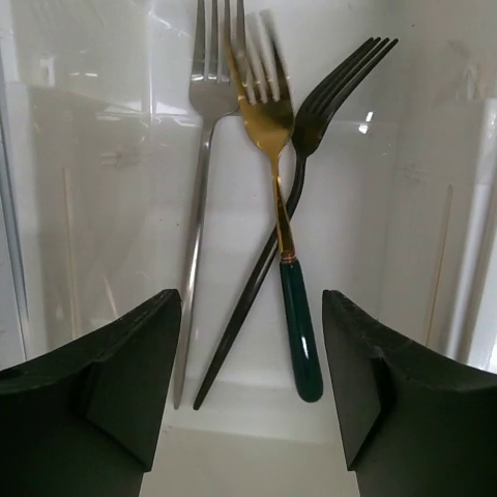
To line the teal handle up vertically with the slim silver metal fork at x=213, y=97 in the picture, must the teal handle slide to the left? Answer: Yes.
If y counts upward from the bottom of the image, does max(y of the slim silver metal fork at x=213, y=97, y of the teal handle) equal the y of the slim silver metal fork at x=213, y=97? Answer: Yes.
If the photo were cut vertically halfway between the teal handle and the slim silver metal fork at x=213, y=97, would the teal handle be on the left or right piece? Answer: Right.
